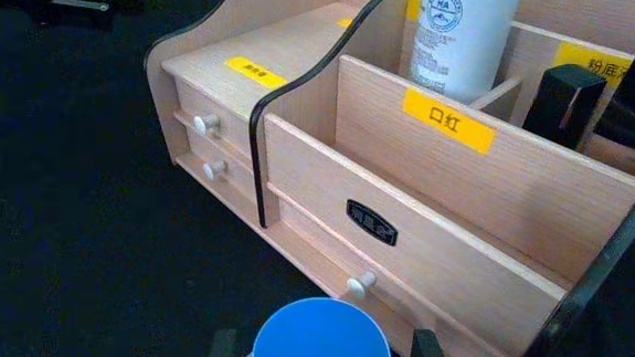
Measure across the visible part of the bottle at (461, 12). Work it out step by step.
Actual size ≈ 4.2 cm
Edges: (423, 1), (509, 26)
Size in the image = √((509 - 423)² + (26 - 1)²) = 90 px
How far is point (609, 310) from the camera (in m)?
0.240
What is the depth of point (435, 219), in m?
0.170
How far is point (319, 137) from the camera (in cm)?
27.2
